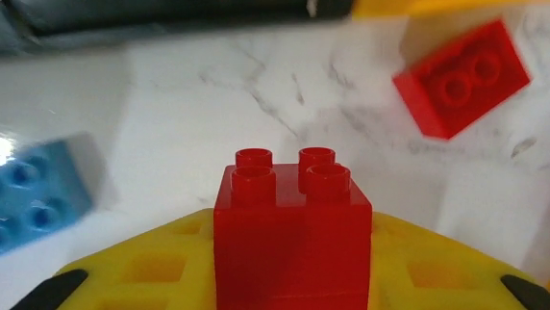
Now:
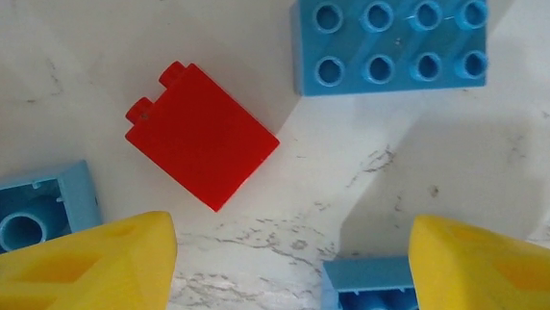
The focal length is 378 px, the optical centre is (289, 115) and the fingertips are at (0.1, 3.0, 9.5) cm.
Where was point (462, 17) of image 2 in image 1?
[9, 182]
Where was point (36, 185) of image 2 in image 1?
out of view
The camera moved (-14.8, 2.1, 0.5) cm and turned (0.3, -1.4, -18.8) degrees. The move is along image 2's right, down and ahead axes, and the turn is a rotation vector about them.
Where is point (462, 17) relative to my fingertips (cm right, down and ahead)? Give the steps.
Match in image 1: (9, 182)
Lens distortion: small
Corrected for the turn = (9, 182) rotated by (-0.3, 1.4, 18.8) degrees = (16, 92)
Parallax in x = 16 - 462 = -446 px
Pixels from centre = 16 - 289 = -273 px
Depth = (focal length · move right - pixels from centre · move ahead) / parallax = (378 · (-14.8) - (-273) · 0.5) / (-446) = (-5594.4 - (-136.5)) / (-446) = -5457.9 / (-446) = 12.2 cm
Right of the camera = (x - centre x) · depth / focal length = (462 - 289) · 12.2 / 378 = 5.6 cm
Down from the camera = (y - centre y) · depth / focal length = (17 - 115) · 12.2 / 378 = -3.2 cm
Offset = (right, down, depth) - fingertips = (5.6, -3.2, 12.2) - (0.1, 3.0, 9.5) = (5.5, -6.2, 2.7) cm
Would the fingertips close on that exact spot? no
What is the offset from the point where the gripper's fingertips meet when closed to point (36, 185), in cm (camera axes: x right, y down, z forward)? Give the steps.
Match in image 1: out of view, so can't triangulate
Estimated depth ≈ 10.7 cm
Right of the camera = (x - centre x) · depth / focal length = (36 - 289) · 10.7 / 378 = -7.2 cm
Down from the camera = (y - centre y) · depth / focal length = (185 - 115) · 10.7 / 378 = 2.0 cm
Offset = (right, down, depth) - fingertips = (-7.2, 2.0, 10.7) - (0.1, 3.0, 9.5) = (-7.3, -1.0, 1.2) cm
Would the fingertips close on that exact spot? no
